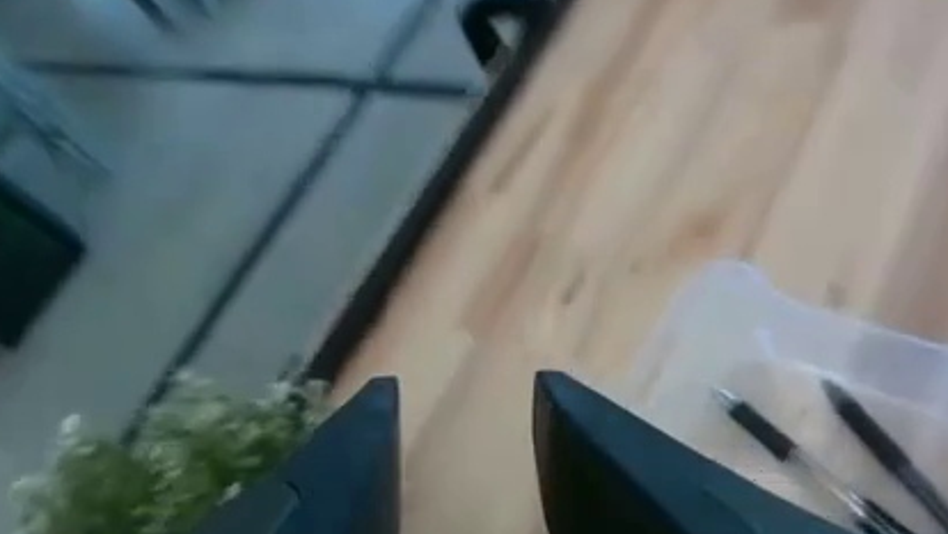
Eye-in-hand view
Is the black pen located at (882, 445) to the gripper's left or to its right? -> right
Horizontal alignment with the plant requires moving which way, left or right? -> left
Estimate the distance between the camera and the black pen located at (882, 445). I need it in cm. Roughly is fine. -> 36
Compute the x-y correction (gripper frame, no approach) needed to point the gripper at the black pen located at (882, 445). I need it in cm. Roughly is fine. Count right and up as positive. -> 23, -14
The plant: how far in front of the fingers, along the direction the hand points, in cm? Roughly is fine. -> 17
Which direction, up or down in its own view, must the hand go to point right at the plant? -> down
